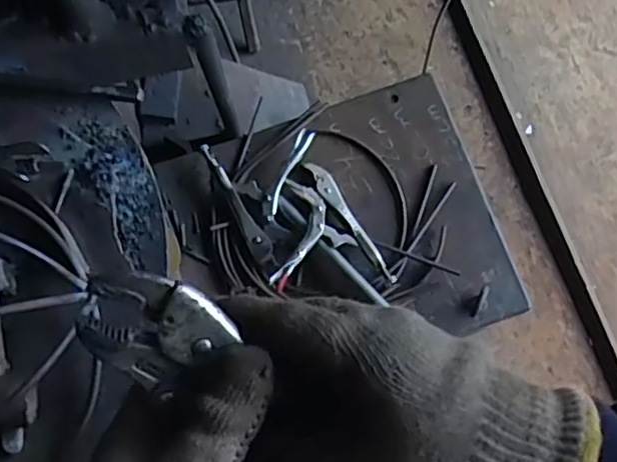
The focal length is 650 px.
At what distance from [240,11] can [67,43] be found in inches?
35.23

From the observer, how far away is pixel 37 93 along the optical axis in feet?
1.75

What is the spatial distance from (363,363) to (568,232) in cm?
112.2

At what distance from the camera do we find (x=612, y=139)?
1.38m

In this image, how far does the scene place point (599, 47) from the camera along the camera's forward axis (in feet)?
4.82

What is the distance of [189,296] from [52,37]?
393 mm

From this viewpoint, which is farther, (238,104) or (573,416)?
(238,104)

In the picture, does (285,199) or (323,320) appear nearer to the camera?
(323,320)

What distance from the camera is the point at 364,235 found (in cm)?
75.1

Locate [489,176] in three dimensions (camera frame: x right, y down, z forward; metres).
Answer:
(0.378, -0.114, 1.343)

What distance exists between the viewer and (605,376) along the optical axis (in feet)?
3.93

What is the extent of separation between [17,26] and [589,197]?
112.7 cm

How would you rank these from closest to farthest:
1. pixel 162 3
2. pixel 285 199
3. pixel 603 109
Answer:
pixel 162 3
pixel 285 199
pixel 603 109

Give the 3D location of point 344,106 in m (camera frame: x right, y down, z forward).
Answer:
(0.045, -0.159, 0.823)

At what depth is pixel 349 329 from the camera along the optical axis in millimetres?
261

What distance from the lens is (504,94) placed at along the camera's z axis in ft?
4.59

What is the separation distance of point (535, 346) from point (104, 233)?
97.3cm

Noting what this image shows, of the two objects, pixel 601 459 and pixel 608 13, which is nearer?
pixel 601 459

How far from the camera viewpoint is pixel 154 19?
22.16 inches

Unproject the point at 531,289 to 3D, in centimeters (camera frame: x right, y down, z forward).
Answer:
(43.9, 11.5, 126.3)

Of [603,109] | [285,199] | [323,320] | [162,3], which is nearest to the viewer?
[323,320]

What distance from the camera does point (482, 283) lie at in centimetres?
73.2

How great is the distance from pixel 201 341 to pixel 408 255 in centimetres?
50.9
